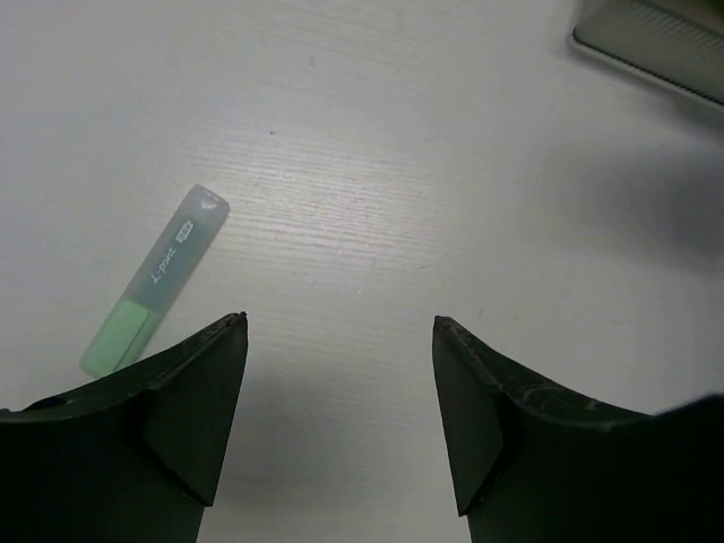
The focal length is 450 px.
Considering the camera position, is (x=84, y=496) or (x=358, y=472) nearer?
(x=84, y=496)

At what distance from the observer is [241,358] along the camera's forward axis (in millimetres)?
144

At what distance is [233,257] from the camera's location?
0.258m

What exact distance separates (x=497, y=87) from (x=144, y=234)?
0.791ft

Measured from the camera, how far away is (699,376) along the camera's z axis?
31.8cm

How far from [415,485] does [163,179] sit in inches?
9.36

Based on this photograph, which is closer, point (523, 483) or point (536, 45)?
point (523, 483)

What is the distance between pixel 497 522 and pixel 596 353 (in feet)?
0.854

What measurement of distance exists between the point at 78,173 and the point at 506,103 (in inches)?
10.47

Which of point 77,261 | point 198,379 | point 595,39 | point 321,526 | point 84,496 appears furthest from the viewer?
point 595,39

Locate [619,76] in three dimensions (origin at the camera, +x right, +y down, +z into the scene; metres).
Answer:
(0.190, -0.142, 0.313)

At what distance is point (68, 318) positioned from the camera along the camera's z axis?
240 mm

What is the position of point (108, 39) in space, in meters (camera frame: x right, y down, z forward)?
(-0.139, -0.134, 0.249)

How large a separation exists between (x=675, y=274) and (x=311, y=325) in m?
0.264

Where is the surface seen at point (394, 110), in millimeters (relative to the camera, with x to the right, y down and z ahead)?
(26, -104, 280)

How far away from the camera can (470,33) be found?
0.291m

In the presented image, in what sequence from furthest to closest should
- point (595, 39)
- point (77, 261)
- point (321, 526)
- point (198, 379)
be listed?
point (595, 39) > point (321, 526) > point (77, 261) > point (198, 379)

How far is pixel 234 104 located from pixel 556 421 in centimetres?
25.4

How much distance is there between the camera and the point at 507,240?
292mm

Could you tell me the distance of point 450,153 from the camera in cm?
28.6

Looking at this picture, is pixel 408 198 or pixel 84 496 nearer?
pixel 84 496

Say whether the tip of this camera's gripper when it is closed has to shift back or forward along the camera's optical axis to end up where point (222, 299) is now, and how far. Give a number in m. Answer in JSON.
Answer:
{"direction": "forward", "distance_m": 0.107}

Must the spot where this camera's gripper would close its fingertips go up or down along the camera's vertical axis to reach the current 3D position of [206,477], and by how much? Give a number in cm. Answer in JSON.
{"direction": "down", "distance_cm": 3.4}

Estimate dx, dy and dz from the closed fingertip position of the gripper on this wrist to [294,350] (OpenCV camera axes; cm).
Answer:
(-2.9, 2.7, 11.4)

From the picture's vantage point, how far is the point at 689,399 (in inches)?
12.42

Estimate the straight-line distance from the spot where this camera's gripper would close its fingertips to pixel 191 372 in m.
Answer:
0.058

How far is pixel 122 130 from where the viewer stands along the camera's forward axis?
24.8 cm
